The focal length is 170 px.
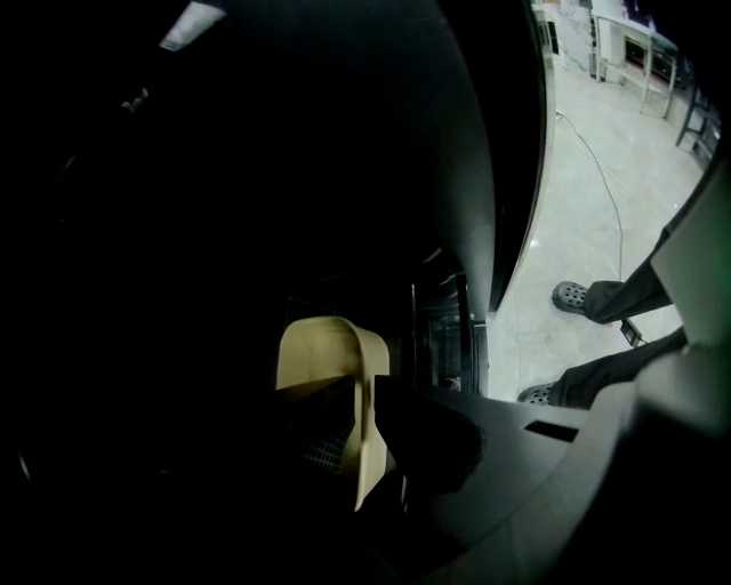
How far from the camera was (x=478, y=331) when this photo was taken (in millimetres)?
623

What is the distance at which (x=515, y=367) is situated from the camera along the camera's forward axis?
54.1cm

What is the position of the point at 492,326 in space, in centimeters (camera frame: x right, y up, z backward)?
(53.9, -14.8, -63.4)

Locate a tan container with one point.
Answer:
(324, 359)

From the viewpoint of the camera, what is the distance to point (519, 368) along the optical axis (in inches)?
20.94

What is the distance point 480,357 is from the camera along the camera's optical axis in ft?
1.919

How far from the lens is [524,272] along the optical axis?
59.8 cm

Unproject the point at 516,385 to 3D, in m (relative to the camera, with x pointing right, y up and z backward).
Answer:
(0.611, -0.384, -0.518)

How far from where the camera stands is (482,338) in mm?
610

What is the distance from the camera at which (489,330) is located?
63.7 centimetres

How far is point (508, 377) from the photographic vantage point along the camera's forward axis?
54.4cm
